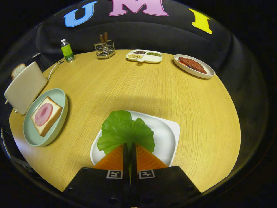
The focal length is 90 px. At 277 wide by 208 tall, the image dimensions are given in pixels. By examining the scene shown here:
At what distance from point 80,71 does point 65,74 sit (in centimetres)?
10.3

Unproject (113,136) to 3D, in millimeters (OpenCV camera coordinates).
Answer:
(-41, 62, 148)

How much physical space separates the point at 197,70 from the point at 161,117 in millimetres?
303

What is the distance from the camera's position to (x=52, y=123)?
0.16m

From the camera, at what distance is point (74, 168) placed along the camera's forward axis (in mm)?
113

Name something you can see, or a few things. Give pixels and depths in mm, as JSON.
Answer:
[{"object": "white tray", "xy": [167, 138], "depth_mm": 162}, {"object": "lettuce leaf", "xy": [124, 130], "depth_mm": 155}]

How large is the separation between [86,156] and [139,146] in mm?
112

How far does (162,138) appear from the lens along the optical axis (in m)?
0.16

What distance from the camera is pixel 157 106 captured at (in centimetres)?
21.7

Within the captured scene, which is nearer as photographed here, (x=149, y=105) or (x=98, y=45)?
(x=149, y=105)

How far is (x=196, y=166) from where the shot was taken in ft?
0.39

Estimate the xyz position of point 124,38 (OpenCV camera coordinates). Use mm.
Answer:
(-78, -484, 458)

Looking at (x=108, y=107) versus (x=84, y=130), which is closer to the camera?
(x=84, y=130)

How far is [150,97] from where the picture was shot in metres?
0.23

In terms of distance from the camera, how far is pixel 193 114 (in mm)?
201

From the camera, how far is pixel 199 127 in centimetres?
17.8

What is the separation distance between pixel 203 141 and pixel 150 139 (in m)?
0.13

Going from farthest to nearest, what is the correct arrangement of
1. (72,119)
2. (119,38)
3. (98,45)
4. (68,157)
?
(119,38), (98,45), (72,119), (68,157)
